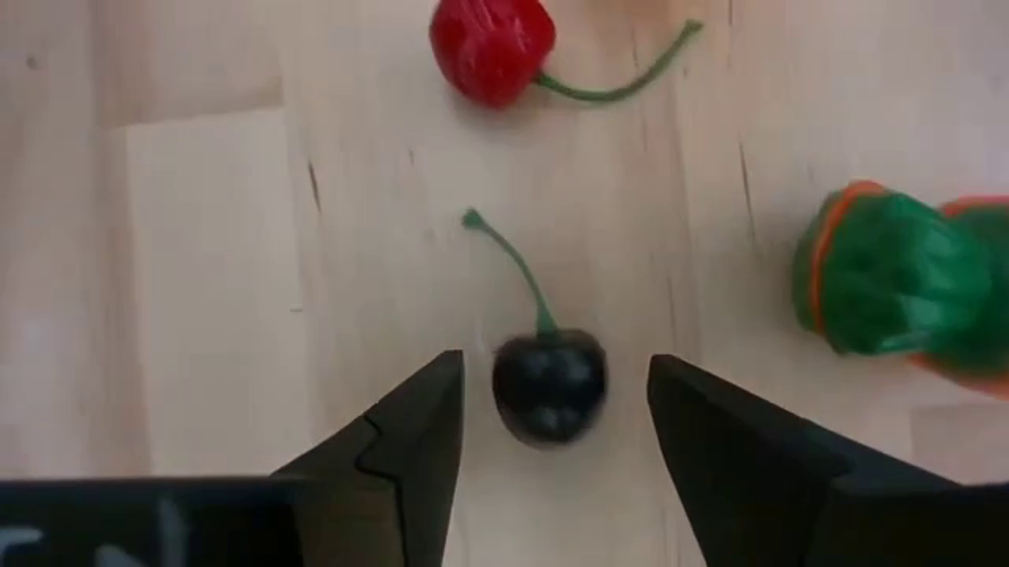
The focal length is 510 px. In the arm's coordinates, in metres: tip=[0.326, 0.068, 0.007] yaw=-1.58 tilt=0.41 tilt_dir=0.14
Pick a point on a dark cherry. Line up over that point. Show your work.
Dark cherry: pixel (552, 361)
Going straight down, the gripper lands at: (553, 375)
Error right in the picture: about 0.000 m
Error up in the picture: about 0.004 m
Picture right, in the arm's axes = (cos(yaw), sin(yaw)) = (cos(-1.58), sin(-1.58)) = (-0.009, -1.000)
Picture up, in the arm's axes = (-sin(yaw), cos(yaw)) = (1.000, -0.009)
Move = error right * picture right + error up * picture up = 0.000 * (-0.009, -1.000) + 0.004 * (1.000, -0.009) = (0.004, 0.000) m
Goal = tip + move = (0.326, 0.068) + (0.004, 0.000) = (0.330, 0.068) m
Distance to move = sqrt(0.004^2 + 0.000^2) = 0.004 m
Lined up before moving (within 0.02 m)? 0.004 < 0.02, so yes
